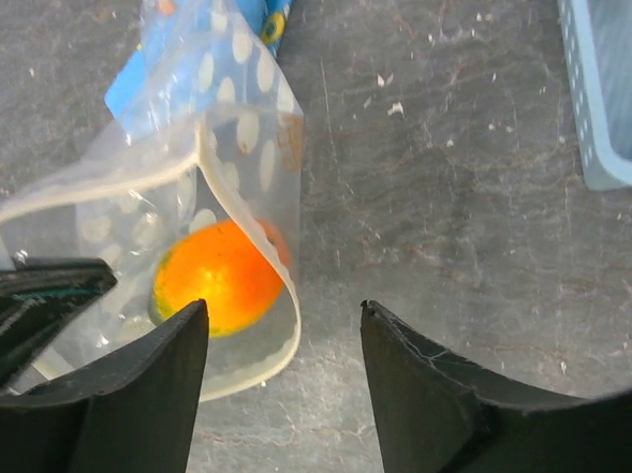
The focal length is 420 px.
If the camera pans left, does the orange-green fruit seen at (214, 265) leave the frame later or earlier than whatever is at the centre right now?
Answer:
later
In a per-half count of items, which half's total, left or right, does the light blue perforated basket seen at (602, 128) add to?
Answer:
right
